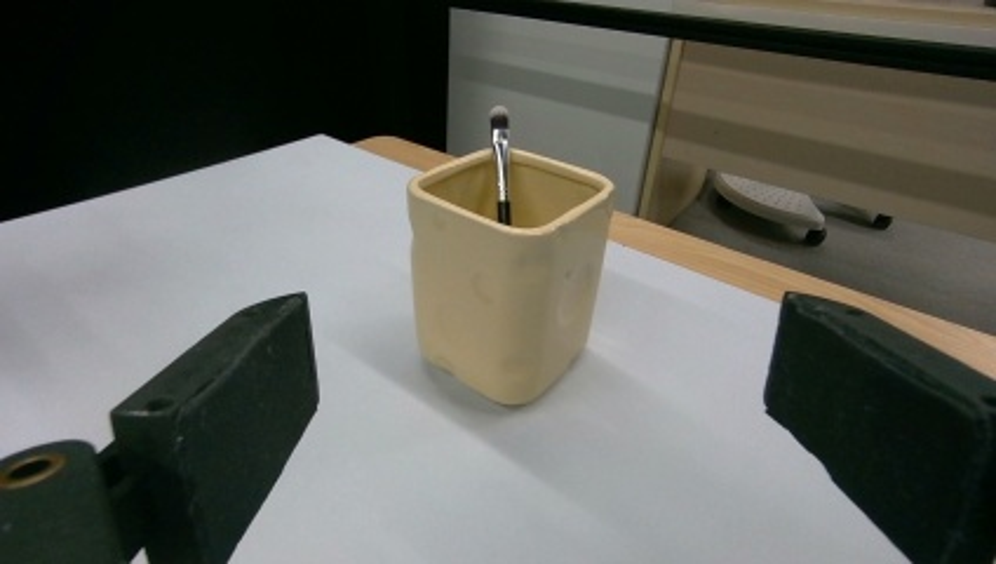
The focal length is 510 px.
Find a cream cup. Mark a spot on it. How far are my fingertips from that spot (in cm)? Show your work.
Where the fingertips would meet: at (537, 311), depth ≈ 11.2 cm
Cream cup: at (510, 283), depth ≈ 21.9 cm
Ahead = object depth - fingertip depth = 21.9 - 11.2 = 10.7 cm
Right of the fingertips ≈ -0.3 cm
Down from the fingertips ≈ -0.6 cm
Distance = sqrt(ahead^2 + right^2 + down^2) = sqrt(10.7^2 + (-0.3)^2 + (-0.6)^2) = 10.7 cm
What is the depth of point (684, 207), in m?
1.888
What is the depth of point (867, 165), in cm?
115.7
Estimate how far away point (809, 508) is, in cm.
22.6
